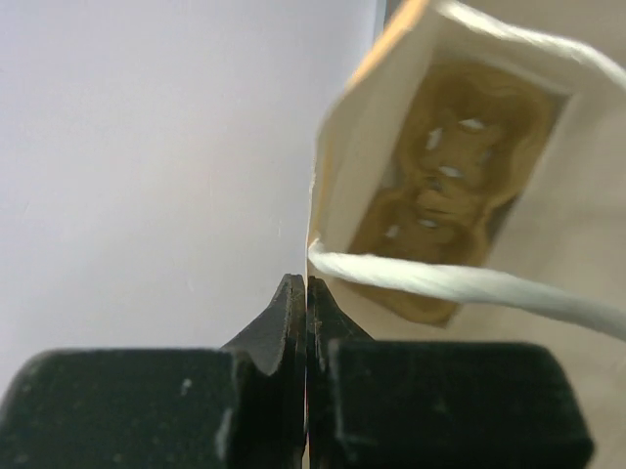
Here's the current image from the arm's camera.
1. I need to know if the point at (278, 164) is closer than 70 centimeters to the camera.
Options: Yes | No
Yes
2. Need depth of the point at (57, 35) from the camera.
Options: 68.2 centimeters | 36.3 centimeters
36.3 centimeters
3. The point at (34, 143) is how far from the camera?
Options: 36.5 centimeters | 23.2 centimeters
36.5 centimeters
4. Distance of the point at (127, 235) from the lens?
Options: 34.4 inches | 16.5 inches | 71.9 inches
16.5 inches
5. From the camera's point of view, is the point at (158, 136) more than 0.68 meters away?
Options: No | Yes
No
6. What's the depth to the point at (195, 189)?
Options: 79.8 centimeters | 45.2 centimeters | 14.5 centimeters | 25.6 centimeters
45.2 centimeters
